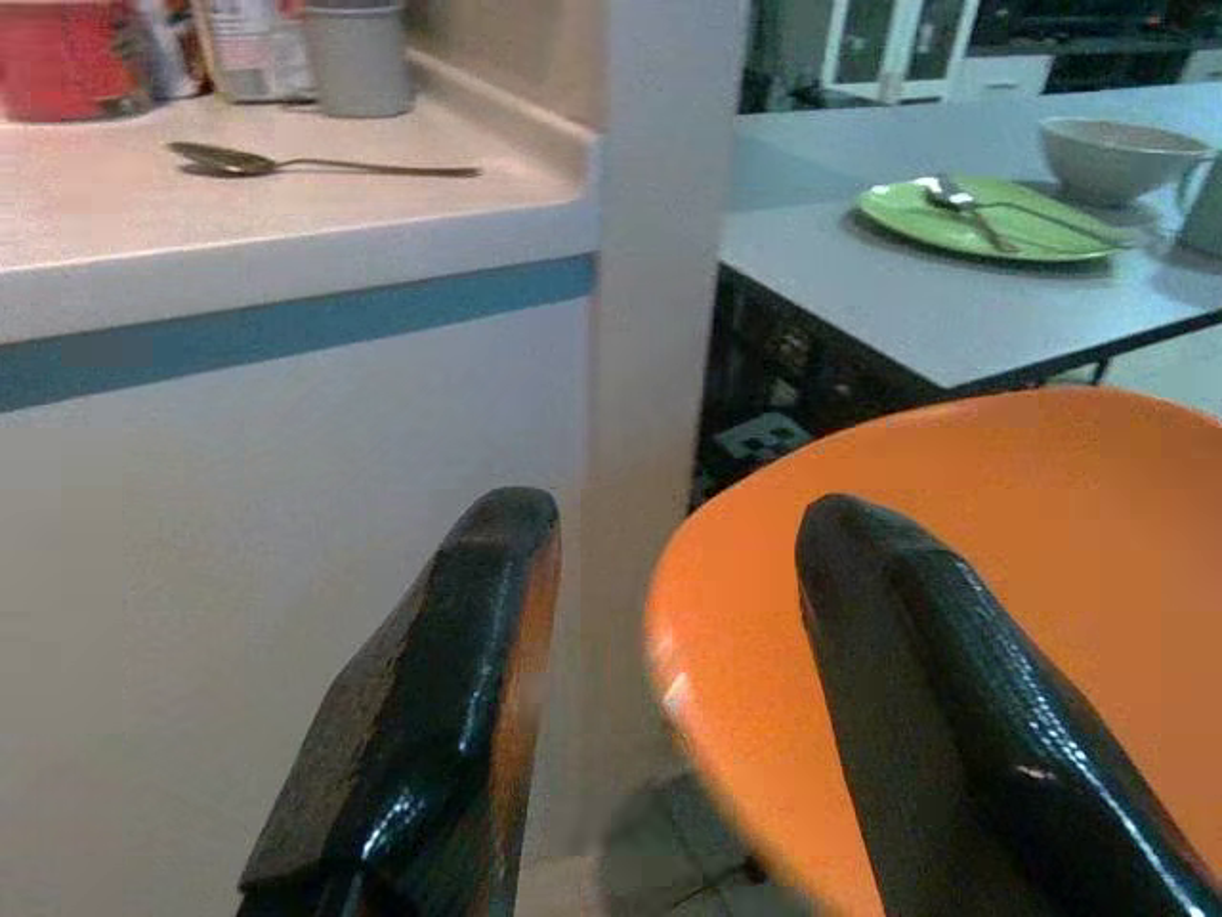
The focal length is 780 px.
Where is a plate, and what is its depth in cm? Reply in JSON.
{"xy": [898, 205], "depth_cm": 77.0}
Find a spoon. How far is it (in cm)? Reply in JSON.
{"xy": [218, 161], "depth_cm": 49.6}
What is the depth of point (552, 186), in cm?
49.3
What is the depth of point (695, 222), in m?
0.523
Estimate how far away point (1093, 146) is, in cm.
79.4
